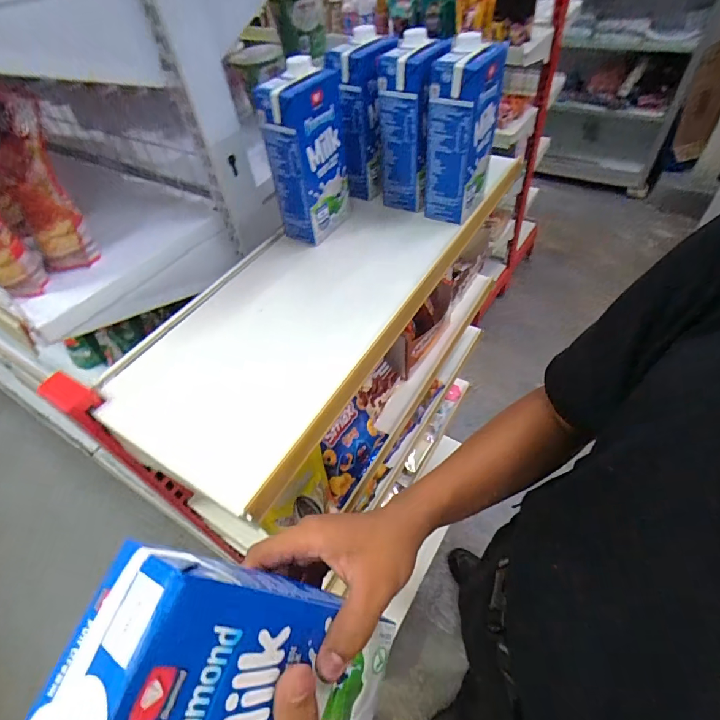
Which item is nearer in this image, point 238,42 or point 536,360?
point 238,42

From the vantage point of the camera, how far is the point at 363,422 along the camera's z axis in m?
0.621

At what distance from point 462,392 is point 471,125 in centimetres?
81.8

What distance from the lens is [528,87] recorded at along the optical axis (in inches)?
61.91

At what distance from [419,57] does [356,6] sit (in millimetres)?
1327

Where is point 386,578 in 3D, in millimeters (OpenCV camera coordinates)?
(18, 144, 273)

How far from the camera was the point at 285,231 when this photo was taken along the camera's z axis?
622mm

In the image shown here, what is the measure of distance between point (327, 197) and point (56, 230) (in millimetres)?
332

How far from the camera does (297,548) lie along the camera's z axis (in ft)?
0.919

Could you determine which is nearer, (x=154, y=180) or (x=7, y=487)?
(x=154, y=180)

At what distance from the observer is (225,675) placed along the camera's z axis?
0.642ft

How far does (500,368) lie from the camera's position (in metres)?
1.971

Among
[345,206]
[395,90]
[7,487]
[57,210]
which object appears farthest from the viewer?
[7,487]

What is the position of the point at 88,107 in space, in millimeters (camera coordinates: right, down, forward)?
(-413, -385, 631)

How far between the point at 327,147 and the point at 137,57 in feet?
0.731

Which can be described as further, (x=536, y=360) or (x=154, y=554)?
(x=536, y=360)

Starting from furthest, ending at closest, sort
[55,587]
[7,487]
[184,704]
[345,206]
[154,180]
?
[7,487]
[55,587]
[154,180]
[345,206]
[184,704]

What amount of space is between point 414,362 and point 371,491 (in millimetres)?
255

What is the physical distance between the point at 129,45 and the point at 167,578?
0.526m

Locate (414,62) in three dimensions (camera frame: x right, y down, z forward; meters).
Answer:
(0.067, -0.365, 0.509)

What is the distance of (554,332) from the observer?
2.044m

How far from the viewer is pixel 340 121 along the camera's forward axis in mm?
569

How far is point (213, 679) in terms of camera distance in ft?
0.627
